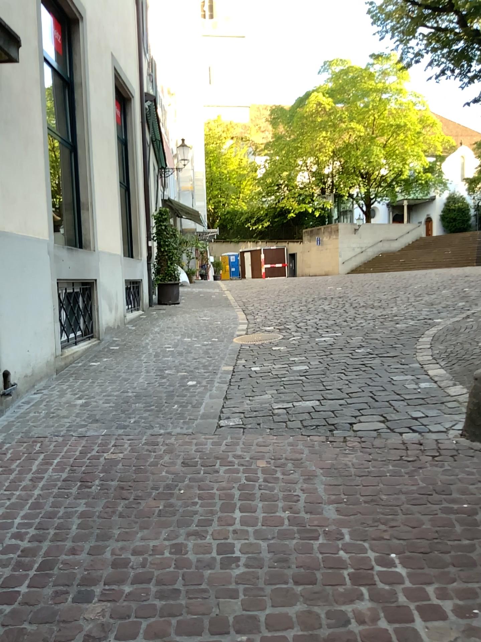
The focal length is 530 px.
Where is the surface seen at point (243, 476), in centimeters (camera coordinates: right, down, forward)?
(2, 94, 308)

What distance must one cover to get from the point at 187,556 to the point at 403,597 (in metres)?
0.90

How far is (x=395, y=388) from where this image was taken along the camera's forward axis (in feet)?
15.0

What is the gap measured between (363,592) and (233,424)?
6.89 feet

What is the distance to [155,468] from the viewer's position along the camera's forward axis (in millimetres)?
3227

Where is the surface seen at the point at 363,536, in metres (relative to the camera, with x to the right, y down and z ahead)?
(0.56, 1.01, 2.40)

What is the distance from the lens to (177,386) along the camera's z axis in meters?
4.92

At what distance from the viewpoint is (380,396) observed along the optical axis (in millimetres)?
4434

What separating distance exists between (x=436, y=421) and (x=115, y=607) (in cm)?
274

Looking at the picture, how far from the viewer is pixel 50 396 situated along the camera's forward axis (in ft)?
15.2

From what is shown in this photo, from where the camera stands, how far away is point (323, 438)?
363 cm

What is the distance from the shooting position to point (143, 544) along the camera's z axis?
242 cm

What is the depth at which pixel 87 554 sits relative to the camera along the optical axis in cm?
236

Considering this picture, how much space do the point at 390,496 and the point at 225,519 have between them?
873 millimetres

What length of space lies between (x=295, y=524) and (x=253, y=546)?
27 centimetres

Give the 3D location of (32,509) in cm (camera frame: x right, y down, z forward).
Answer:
(-109, 102, 279)

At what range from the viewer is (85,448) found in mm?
3561
